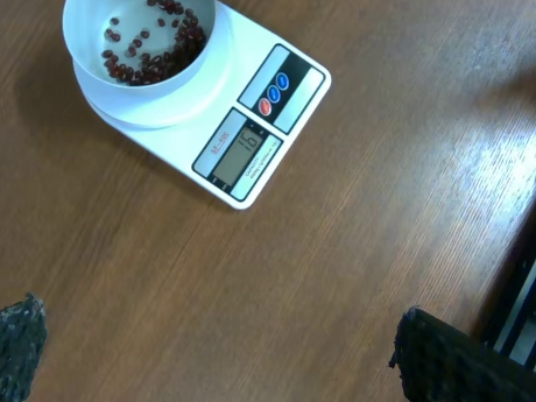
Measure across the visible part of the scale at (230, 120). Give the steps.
Physical size ≈ 15.2 cm
Edge pixels: (151, 151), (241, 16)
Size in pixels = √((241 − 151)² + (151 − 16)²) = 162 px
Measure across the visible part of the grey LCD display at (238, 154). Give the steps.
Physical size ≈ 5.0 cm
Edge pixels: (222, 179), (253, 133)
Size in pixels = √((253 − 222)² + (179 − 133)²) = 55 px
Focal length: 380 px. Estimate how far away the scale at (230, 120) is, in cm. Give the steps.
Depth = focal length × physical size / size in pixels = 380 × 15.2 / 162 = 35.7 cm
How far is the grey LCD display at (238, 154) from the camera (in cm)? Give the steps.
Depth = focal length × physical size / size in pixels = 380 × 5.0 / 55 = 34.5 cm
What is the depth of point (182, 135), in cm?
33.4
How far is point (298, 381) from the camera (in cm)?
32.0
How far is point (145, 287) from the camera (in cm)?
33.9
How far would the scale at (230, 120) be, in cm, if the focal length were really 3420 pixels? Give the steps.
Depth = focal length × physical size / size in pixels = 3420 × 15.2 / 162 = 320.9 cm
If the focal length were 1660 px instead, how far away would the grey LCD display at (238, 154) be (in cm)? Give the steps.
Depth = focal length × physical size / size in pixels = 1660 × 5.0 / 55 = 150.9 cm
